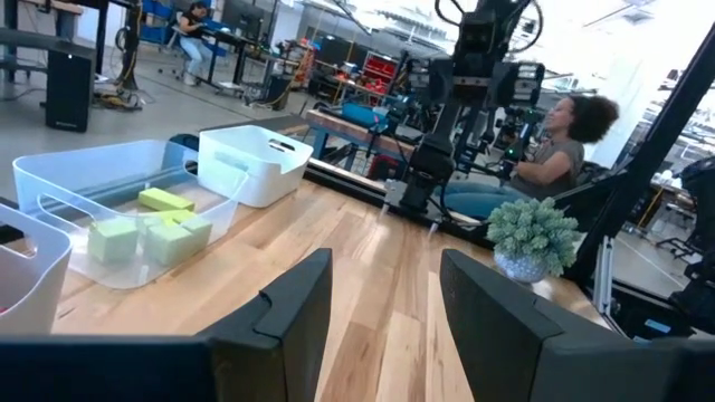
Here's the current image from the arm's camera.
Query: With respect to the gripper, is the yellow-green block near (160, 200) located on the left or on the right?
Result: left
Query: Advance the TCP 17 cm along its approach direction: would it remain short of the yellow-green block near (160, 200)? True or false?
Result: True
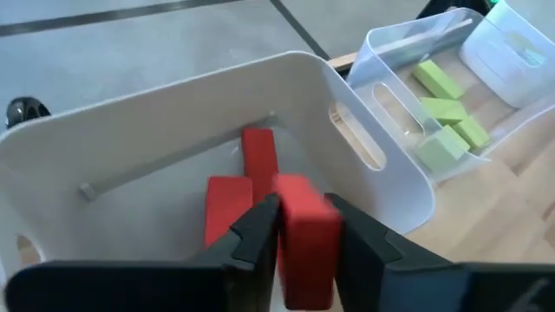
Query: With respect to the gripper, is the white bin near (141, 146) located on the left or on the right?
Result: left
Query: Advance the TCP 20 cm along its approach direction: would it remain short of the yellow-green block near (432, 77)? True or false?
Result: True
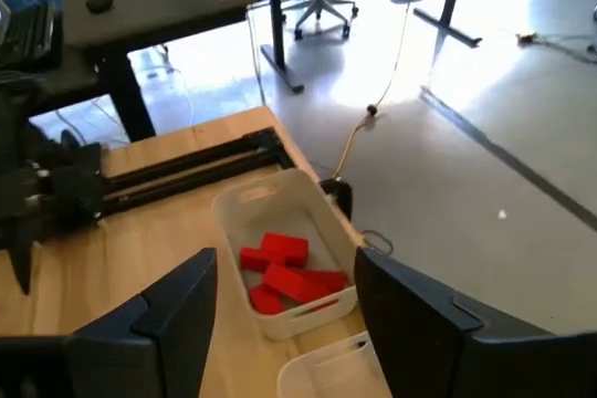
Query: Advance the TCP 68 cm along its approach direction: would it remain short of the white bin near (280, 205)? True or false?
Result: False
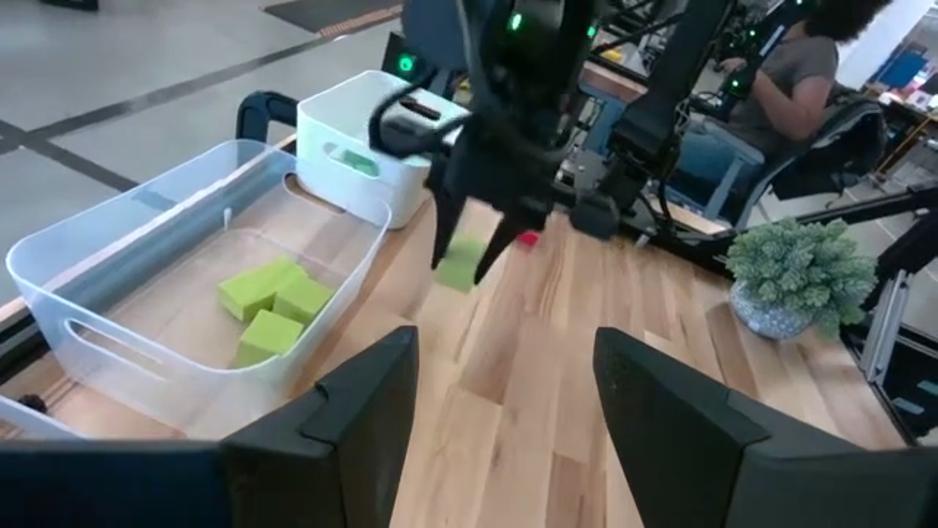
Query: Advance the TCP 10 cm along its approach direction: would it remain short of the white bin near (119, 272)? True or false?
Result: True
